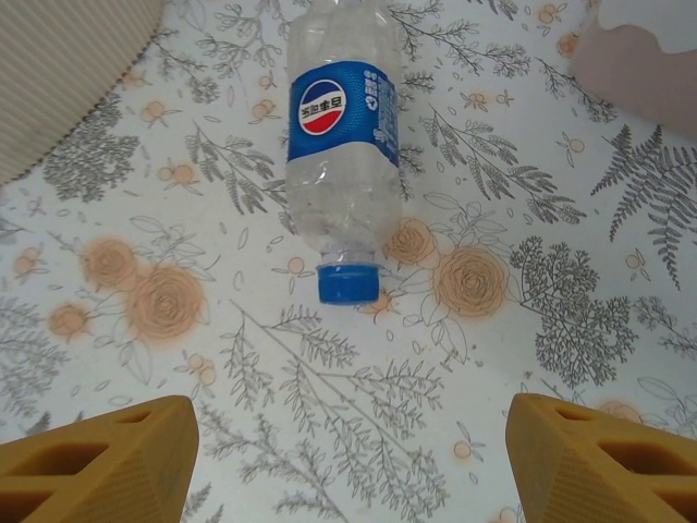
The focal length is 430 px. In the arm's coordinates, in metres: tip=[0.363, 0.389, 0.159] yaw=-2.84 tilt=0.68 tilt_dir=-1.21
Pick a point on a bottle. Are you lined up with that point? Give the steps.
Bottle: pixel (344, 64)
Where the gripper would land if lowered vertically: (364, 381)
Offset right in the picture ≈ -0.007 m
Offset up in the picture ≈ 0.150 m
Picture right, in the arm's axes = (cos(yaw), sin(yaw)) = (cos(-2.84), sin(-2.84)) = (-0.955, -0.297)
Picture up, in the arm's axes = (-sin(yaw), cos(yaw)) = (0.297, -0.955)
Move = offset right × picture right + offset up × picture up = -0.007 × (-0.955, -0.297) + 0.150 × (0.297, -0.955) = (0.051, -0.141) m
New position = tip + move = (0.363, 0.389) + (0.051, -0.141) = (0.414, 0.248) m
Length of the move = √(0.051² + (-0.141)²) = 0.150 m
Lined up (within 0.02 m)? 0.150 ≥ 0.02, so no
